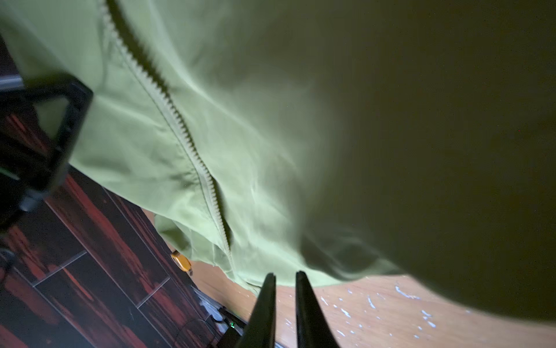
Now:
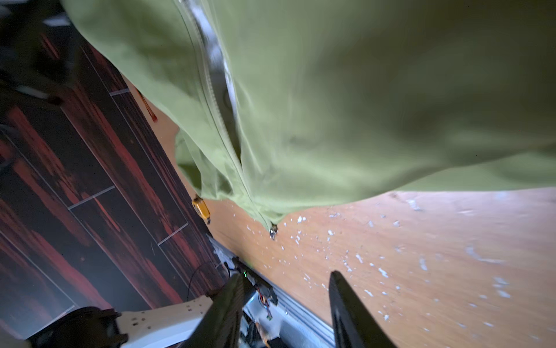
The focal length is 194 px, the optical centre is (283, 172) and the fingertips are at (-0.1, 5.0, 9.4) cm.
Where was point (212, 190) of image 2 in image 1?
[196, 252]
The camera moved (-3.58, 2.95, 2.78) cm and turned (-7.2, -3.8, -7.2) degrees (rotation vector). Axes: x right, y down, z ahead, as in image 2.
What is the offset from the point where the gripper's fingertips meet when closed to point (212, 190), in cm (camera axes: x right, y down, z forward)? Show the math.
Match in image 1: (196, 252)
Lens distortion: small, but non-square pixels can throw off triangulation
Depth ≈ 31.4 cm
Right of the camera = (x - centre x) * depth / focal length = (212 - 283) * 31.4 / 194 = -11.5 cm
Down from the camera = (y - centre y) * depth / focal length = (190 - 172) * 31.4 / 194 = 2.9 cm
Offset = (right, down, depth) - fingertips = (-11.5, 2.9, 31.4) - (-0.1, 5.0, 9.4) = (-11.4, -2.1, 22.0) cm
Between the fingers? no
